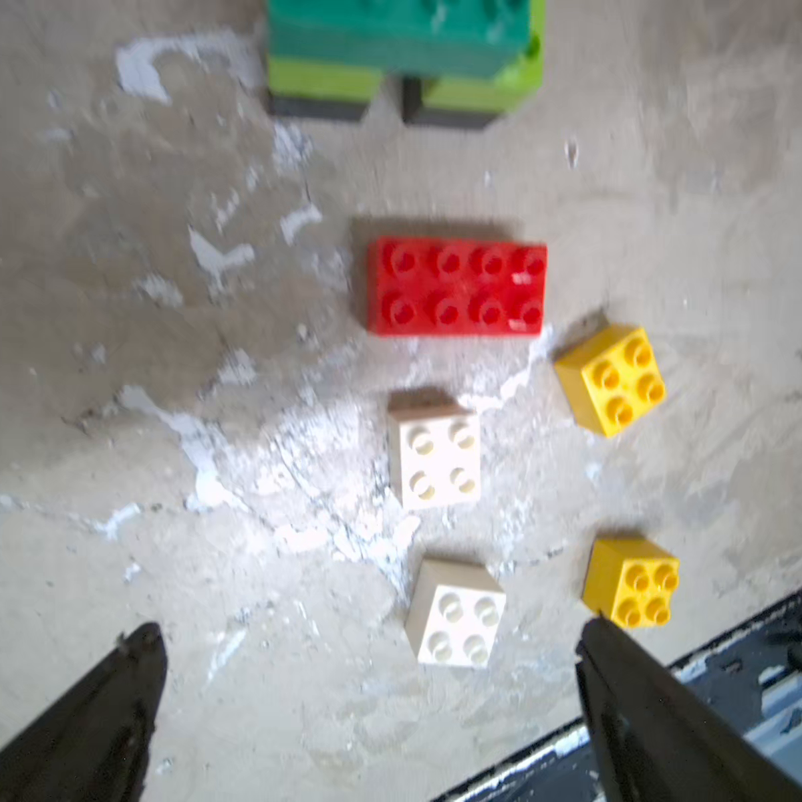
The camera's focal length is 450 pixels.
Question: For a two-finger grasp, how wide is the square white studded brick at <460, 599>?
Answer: Approx. 36 millimetres.

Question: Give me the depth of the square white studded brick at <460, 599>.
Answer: Approx. 181 millimetres.

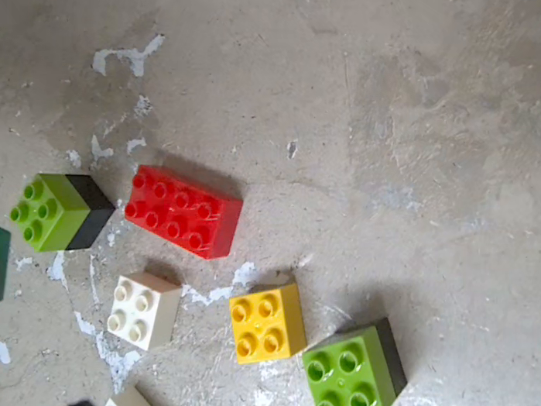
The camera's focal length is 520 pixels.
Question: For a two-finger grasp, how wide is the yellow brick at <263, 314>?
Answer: Approx. 36 millimetres.

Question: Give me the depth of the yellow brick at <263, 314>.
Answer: Approx. 265 millimetres.

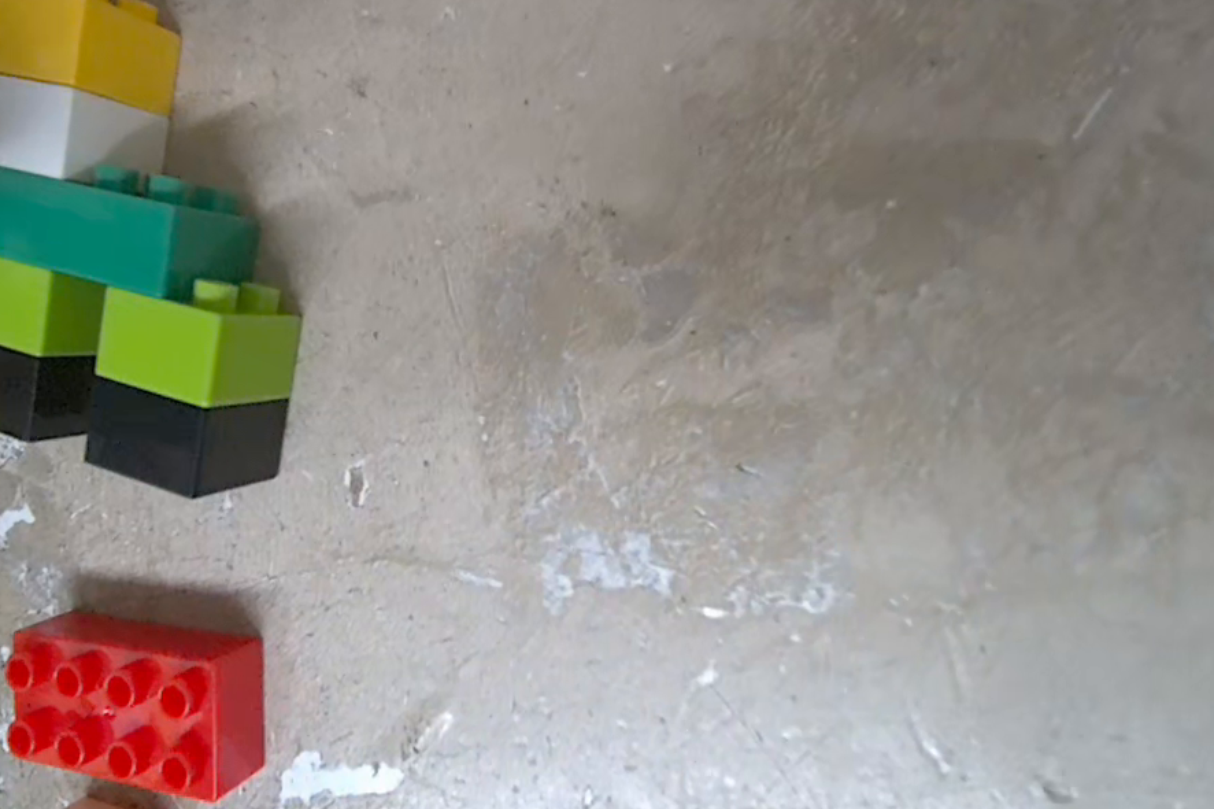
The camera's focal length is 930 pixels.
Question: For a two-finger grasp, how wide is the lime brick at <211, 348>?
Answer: Approx. 26 millimetres.

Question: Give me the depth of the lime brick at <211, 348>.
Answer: Approx. 199 millimetres.

